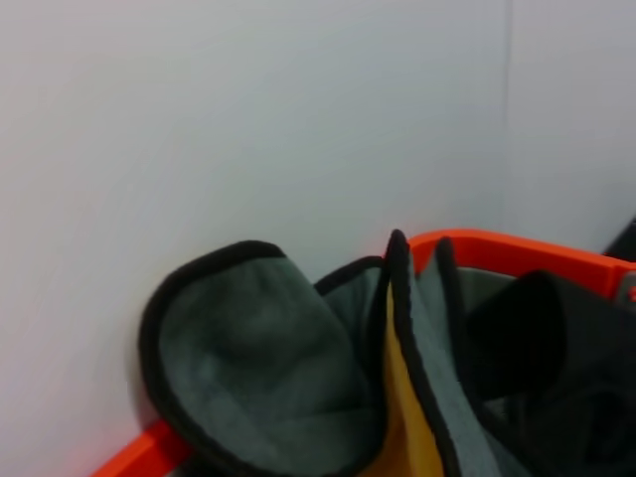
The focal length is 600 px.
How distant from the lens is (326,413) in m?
0.298

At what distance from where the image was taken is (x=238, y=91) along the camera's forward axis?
269mm

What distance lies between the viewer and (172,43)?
237 millimetres

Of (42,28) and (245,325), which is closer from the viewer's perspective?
(42,28)

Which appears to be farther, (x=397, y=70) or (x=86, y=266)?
(x=397, y=70)

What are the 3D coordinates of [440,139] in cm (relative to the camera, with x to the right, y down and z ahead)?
(8.3, -6.5, 39.0)

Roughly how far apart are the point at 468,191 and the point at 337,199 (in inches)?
5.38

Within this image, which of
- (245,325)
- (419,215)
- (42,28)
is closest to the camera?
(42,28)

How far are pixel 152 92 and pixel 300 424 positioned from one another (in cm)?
16.4

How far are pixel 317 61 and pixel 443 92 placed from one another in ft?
0.370

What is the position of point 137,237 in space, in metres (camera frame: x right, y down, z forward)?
(-0.071, -0.002, 0.248)

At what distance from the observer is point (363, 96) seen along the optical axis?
329mm

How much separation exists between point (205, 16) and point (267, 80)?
0.139 feet

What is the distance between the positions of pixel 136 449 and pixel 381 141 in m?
0.205

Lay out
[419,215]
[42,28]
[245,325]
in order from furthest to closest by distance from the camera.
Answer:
[419,215]
[245,325]
[42,28]

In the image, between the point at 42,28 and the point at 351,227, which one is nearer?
the point at 42,28

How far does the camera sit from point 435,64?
0.368 meters

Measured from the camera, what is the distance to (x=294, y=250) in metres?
0.317

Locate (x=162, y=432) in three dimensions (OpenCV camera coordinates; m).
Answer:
(-0.064, 0.083, 0.263)

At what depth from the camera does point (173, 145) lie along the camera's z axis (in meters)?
0.251

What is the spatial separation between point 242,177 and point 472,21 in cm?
20.2

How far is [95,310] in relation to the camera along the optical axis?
0.242 m

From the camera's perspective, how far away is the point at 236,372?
0.921 ft
